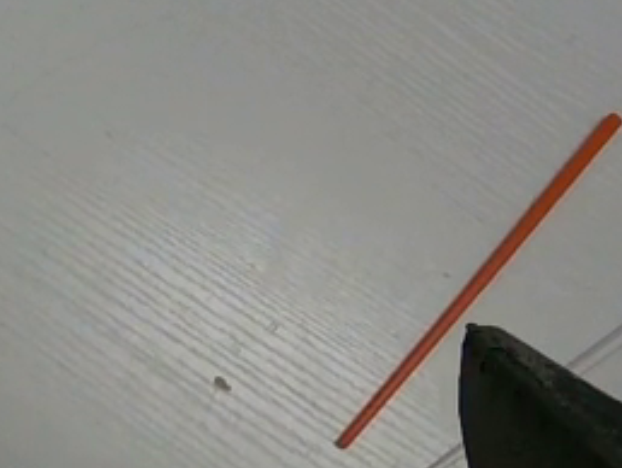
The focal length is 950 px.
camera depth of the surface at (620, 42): 44 cm
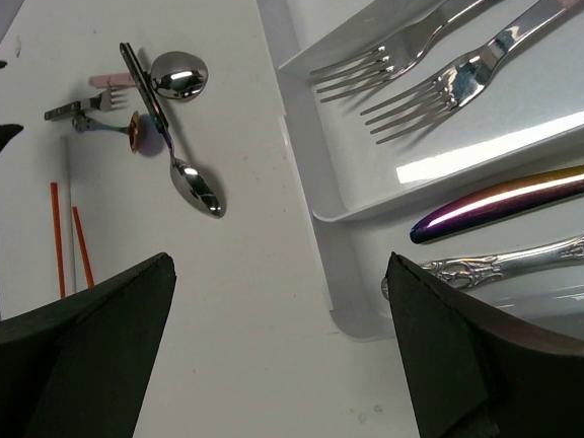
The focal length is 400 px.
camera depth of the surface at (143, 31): 40 cm
